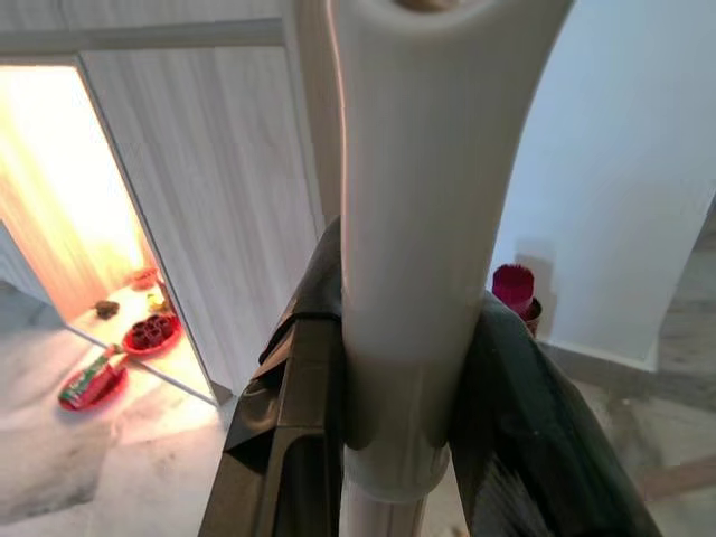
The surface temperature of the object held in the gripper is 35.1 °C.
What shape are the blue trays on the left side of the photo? They're red, not blue, and round.
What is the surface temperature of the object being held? The held object's surface temperature is 35.1 °C.
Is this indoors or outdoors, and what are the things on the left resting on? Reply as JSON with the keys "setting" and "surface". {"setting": "indoors", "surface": "floor"}
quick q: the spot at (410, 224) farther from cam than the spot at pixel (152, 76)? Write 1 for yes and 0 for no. 0
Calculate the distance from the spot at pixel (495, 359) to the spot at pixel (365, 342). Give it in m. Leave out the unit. 0.019
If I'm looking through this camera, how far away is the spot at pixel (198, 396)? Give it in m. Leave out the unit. 1.066
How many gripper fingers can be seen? Two.
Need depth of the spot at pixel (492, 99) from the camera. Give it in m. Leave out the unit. 0.061
